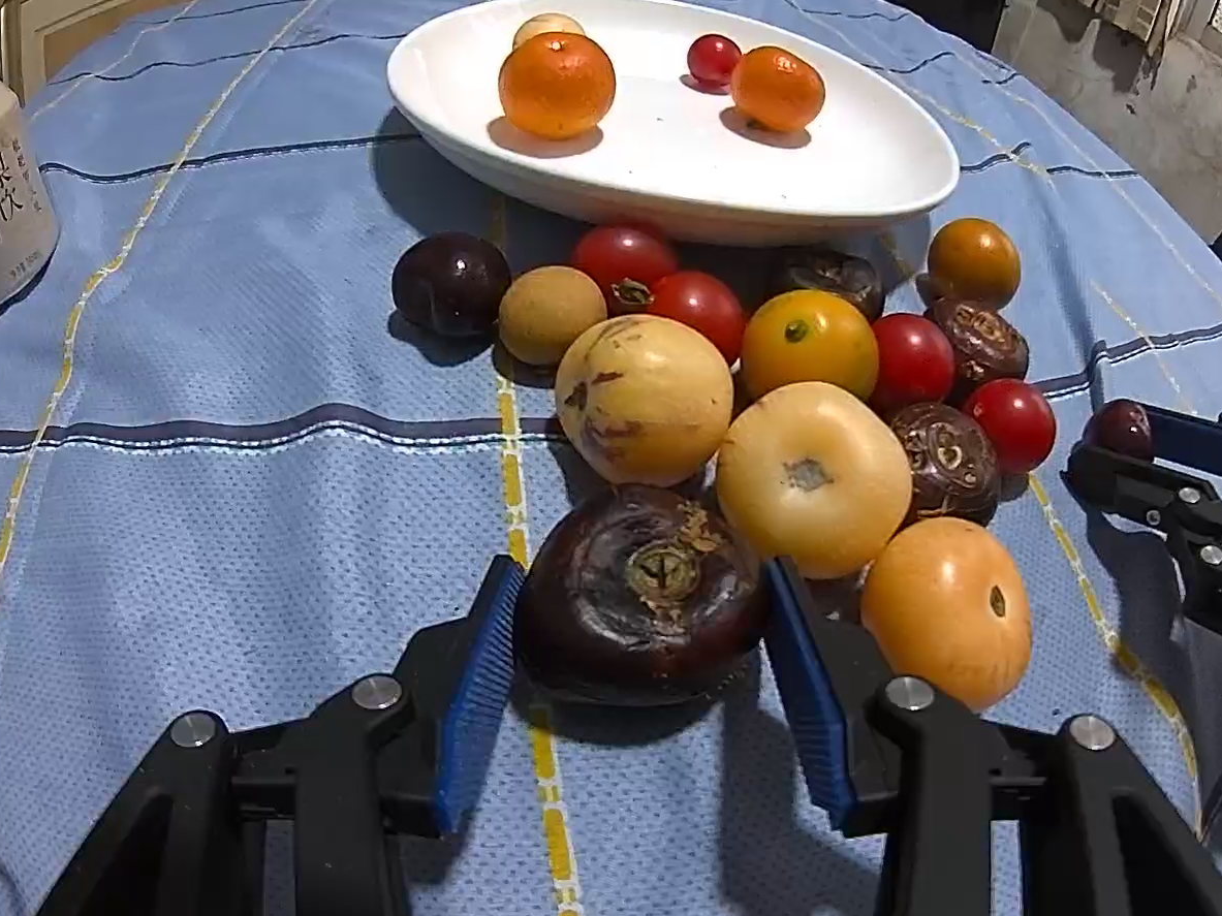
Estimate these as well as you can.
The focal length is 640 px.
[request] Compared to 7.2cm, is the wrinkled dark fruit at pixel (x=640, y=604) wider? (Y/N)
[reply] N
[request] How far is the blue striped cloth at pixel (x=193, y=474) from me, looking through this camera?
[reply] The blue striped cloth at pixel (x=193, y=474) sits about 13.4cm away.
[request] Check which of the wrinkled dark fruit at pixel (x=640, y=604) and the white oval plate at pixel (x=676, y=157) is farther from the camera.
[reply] The white oval plate sits farther back.
